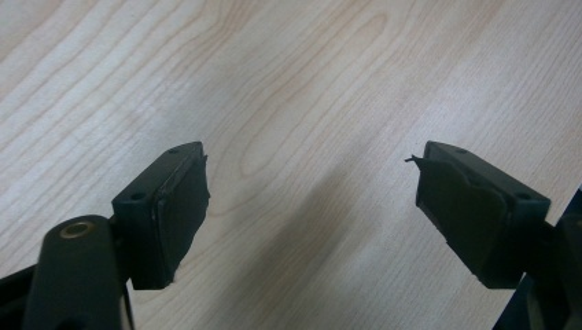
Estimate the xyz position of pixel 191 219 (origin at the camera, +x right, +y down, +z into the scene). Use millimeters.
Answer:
(-31, 17, 92)

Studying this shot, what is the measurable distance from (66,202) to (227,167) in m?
0.069

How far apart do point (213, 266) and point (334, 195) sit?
0.199ft

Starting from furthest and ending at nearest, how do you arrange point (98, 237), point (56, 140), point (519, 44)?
point (519, 44) → point (56, 140) → point (98, 237)

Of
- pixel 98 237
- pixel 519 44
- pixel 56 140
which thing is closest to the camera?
pixel 98 237

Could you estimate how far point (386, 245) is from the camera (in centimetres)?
13.4

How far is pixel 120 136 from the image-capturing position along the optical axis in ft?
0.428

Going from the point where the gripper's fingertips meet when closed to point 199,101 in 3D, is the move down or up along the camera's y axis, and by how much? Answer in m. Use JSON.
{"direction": "up", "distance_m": 0.031}

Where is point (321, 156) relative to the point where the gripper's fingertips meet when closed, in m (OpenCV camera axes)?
(0.004, -0.006, 0.025)

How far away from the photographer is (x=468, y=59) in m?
0.148

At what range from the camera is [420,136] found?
5.55 inches

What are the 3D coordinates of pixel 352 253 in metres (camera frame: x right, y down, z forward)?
(0.027, 0.039, 0.132)

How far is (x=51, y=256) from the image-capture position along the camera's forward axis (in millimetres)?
62

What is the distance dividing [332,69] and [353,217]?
7.0 centimetres

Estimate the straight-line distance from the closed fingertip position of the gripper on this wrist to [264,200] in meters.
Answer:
0.033

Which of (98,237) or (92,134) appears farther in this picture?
(92,134)

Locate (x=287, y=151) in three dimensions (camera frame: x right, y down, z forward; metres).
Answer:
(-0.002, -0.006, 0.135)

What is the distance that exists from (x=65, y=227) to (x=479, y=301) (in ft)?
0.527

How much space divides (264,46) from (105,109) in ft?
0.253

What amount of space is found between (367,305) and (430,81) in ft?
0.358

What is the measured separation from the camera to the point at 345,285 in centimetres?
13.1

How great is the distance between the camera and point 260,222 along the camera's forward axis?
13.1cm

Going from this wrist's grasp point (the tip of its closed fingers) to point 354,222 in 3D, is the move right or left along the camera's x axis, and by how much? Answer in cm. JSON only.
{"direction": "right", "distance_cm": 1.9}

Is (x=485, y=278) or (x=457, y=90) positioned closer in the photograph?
(x=485, y=278)

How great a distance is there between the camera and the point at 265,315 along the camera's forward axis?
12.7 cm

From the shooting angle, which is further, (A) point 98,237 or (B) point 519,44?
(B) point 519,44

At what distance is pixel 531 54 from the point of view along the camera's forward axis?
0.495ft
